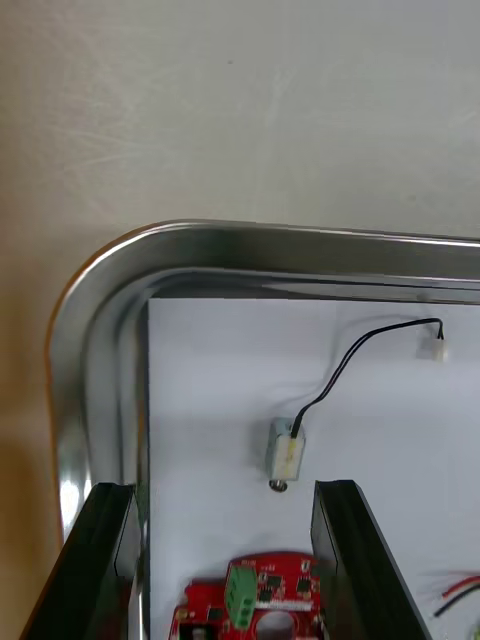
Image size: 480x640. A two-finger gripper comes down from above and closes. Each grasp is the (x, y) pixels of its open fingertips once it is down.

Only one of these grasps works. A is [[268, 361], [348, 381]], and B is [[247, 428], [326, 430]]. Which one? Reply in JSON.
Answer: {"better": "B", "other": "misses"}

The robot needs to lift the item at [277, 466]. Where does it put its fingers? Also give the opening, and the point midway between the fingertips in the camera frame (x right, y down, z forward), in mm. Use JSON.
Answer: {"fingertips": [[242, 433], [328, 442]], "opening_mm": 33, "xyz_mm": [21, 48, 148]}

